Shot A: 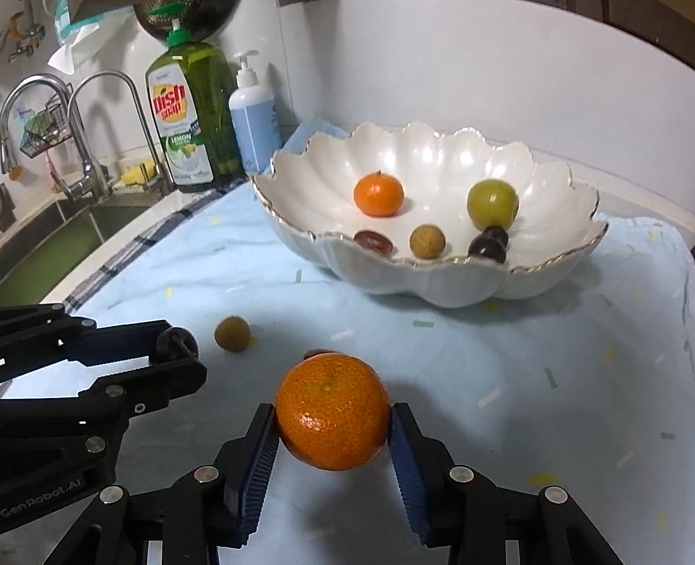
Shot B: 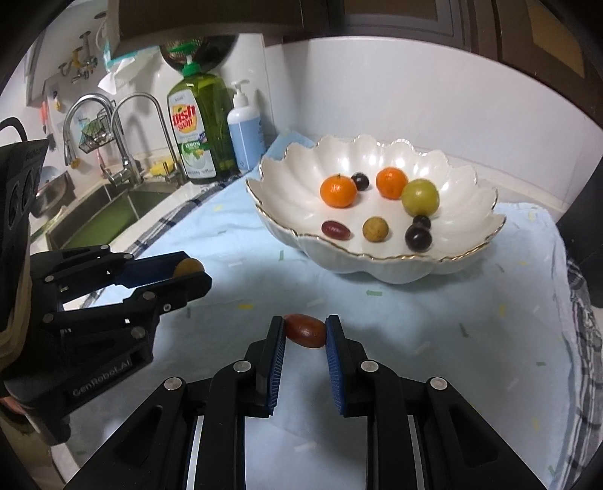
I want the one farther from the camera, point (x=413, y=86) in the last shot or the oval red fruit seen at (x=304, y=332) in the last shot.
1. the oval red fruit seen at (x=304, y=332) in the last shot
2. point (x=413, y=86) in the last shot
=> 2
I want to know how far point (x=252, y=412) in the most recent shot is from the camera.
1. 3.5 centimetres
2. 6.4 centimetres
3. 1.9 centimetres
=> 2
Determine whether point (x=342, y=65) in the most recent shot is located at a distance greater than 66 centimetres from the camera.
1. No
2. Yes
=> 1
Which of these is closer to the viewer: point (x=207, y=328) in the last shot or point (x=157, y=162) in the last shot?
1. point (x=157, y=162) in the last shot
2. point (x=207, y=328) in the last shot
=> 2
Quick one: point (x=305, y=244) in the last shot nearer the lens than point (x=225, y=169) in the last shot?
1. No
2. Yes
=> 2
